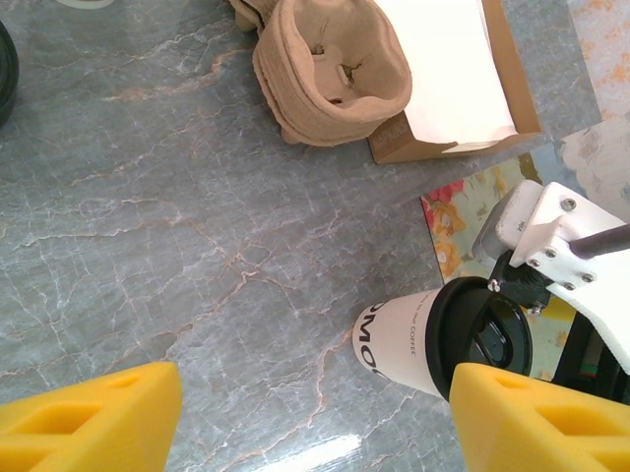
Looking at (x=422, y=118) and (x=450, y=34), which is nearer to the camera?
(x=422, y=118)

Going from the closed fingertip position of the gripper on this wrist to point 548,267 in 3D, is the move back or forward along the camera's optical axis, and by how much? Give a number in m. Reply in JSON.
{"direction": "forward", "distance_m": 0.062}

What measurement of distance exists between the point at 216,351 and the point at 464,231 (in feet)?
0.82

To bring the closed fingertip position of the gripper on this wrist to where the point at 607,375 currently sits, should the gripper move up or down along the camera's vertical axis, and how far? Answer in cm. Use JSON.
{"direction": "down", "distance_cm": 2.5}

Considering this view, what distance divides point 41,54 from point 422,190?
1.151 ft

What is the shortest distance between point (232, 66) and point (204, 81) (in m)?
0.03

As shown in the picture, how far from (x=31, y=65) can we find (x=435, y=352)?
1.085ft

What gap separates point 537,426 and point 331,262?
0.28m

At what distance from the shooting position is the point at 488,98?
1.479 ft

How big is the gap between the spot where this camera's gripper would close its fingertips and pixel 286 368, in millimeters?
225

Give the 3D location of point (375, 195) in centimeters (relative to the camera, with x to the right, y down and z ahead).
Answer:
(6.5, -4.1, 38.4)

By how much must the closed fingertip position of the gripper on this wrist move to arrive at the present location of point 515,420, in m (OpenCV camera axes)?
(0.034, -0.003, -0.028)

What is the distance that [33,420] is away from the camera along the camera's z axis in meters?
0.07

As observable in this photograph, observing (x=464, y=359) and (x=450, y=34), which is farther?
(x=450, y=34)

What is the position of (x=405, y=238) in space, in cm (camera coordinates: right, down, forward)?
(9.5, 0.2, 39.0)

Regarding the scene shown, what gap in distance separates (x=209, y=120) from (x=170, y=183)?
65mm

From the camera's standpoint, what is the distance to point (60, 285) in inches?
9.78

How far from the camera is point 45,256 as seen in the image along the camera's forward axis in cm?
24.8

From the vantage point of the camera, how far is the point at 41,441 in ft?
0.19

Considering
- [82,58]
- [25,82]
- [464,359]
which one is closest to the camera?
[464,359]

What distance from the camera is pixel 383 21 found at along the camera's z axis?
0.30m

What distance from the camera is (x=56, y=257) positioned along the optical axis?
250mm

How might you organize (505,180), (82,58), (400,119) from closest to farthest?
(82,58) < (505,180) < (400,119)

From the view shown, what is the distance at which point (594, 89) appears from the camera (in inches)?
25.56

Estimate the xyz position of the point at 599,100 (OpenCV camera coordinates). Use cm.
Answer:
(52.6, -24.7, 69.6)

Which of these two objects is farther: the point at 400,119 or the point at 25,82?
the point at 400,119

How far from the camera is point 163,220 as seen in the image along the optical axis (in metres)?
0.29
